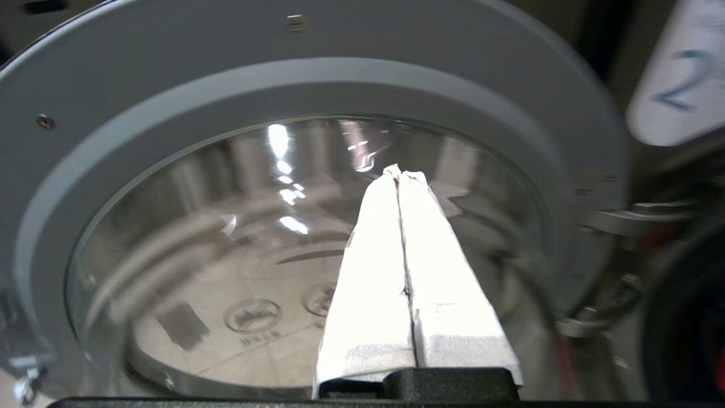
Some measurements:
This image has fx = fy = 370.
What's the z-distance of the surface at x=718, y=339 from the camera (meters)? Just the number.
0.414
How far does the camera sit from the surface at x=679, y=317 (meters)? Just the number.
0.380
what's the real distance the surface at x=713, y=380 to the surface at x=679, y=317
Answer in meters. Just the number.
0.108
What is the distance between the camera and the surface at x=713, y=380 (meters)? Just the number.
0.412
